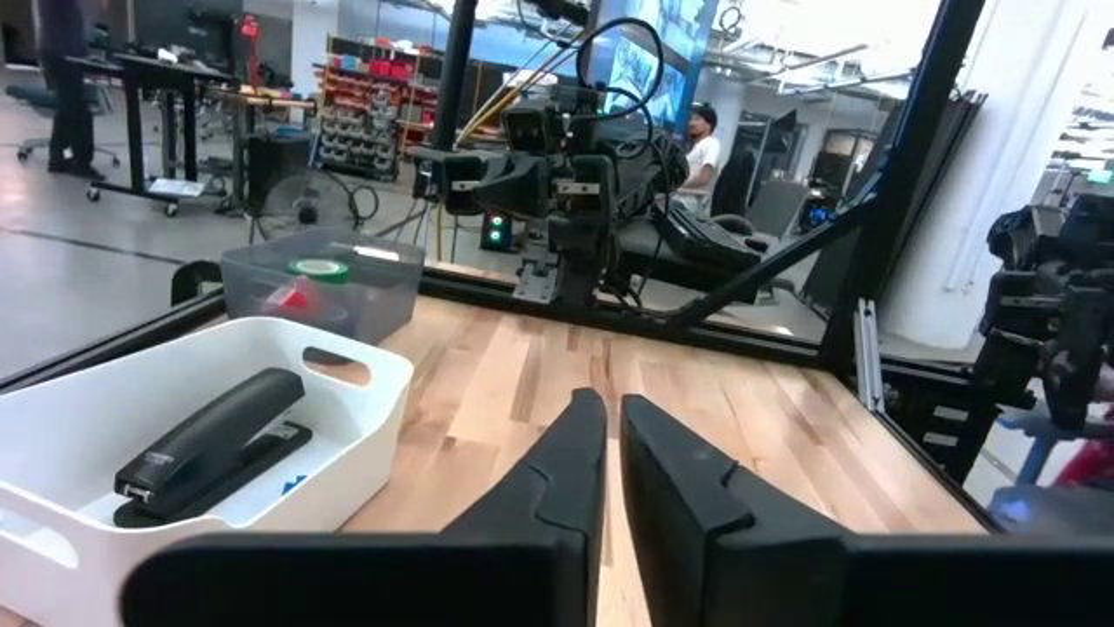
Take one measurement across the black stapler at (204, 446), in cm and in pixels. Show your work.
Actual size ≈ 5.2 cm
Opposite edges: (187, 420), (235, 491)
Size in the image = √((235 − 187)² + (491 − 420)²) = 86 px
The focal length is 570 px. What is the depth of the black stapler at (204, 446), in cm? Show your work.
Depth = focal length × actual size ÷ size in the image = 570 × 5.2 ÷ 86 = 34.5 cm
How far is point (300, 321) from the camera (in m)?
0.51
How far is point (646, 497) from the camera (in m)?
0.08
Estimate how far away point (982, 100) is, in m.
3.03
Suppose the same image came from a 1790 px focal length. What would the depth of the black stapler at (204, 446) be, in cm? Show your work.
Depth = focal length × actual size ÷ size in the image = 1790 × 5.2 ÷ 86 = 108.2 cm
